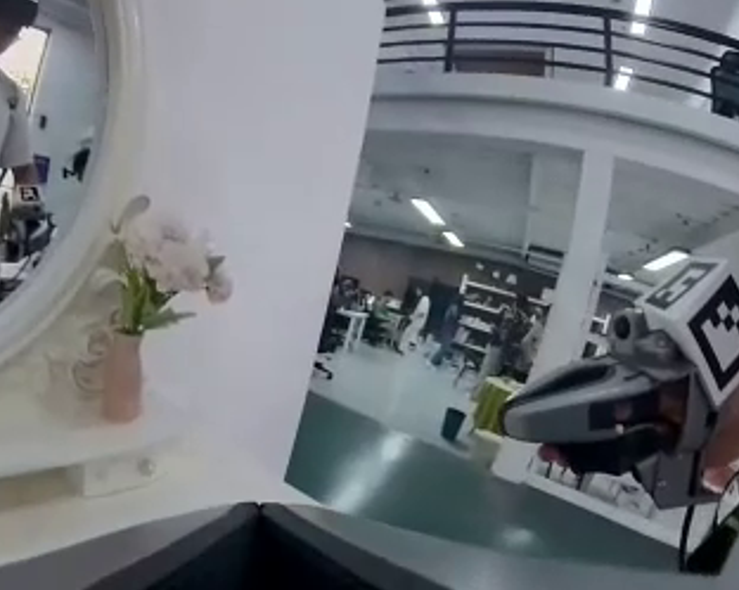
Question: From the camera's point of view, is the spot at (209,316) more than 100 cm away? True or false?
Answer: false

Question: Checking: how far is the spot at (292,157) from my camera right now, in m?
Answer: about 0.807 m

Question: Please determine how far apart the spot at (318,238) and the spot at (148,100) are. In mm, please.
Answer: about 613 mm

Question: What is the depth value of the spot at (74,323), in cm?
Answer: about 39.4 cm

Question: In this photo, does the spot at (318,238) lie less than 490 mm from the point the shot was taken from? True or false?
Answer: false

